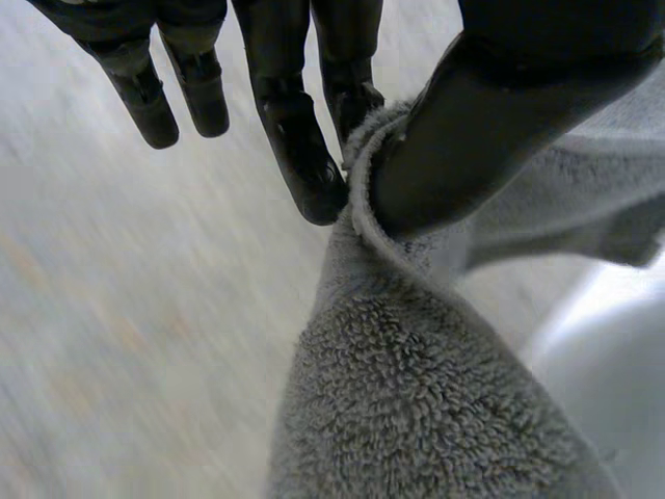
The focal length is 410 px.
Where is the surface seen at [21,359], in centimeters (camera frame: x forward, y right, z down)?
(50.2, -38.8, 13.2)

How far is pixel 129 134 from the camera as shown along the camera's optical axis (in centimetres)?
60.6

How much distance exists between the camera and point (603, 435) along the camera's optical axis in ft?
1.375

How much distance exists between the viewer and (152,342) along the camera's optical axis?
544 mm

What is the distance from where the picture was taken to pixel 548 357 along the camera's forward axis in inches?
24.00

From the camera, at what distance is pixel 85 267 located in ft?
1.796

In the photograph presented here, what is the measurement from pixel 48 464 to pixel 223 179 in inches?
16.88

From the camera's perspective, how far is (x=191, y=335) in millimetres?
558

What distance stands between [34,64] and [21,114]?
8.5cm

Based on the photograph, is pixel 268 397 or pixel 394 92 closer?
pixel 268 397

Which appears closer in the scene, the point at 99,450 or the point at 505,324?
the point at 99,450

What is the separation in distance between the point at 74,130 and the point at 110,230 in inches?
6.41

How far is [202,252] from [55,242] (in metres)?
0.191

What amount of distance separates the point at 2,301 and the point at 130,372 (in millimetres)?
182

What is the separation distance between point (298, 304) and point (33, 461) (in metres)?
0.371

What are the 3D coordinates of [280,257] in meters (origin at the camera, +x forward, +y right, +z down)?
(0.618, -0.081, 0.006)

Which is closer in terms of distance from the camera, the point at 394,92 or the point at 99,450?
the point at 99,450

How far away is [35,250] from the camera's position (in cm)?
53.8

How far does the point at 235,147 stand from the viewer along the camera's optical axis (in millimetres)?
646

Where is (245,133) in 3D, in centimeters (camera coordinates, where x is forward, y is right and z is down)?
(65.5, -14.1, -19.2)

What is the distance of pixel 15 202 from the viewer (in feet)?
1.793
